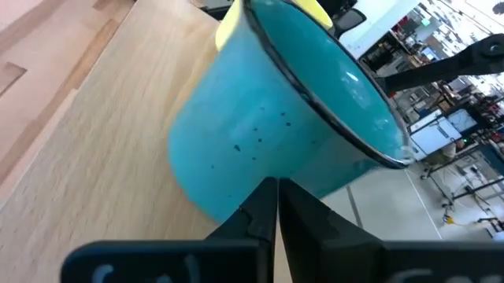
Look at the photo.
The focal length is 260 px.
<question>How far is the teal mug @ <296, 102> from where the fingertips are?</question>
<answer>Straight-line range from the fingertips to the teal mug @ <296, 102>: 3.8 cm.</answer>
